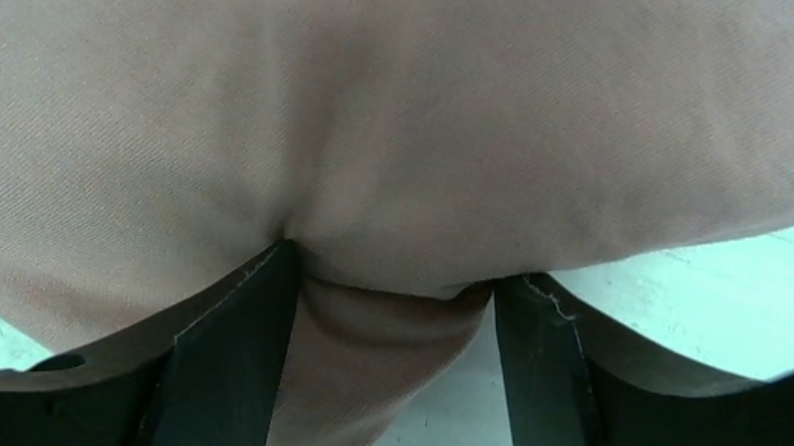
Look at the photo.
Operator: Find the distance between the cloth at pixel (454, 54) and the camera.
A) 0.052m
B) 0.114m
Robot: B
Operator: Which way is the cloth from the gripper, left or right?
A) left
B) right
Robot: B
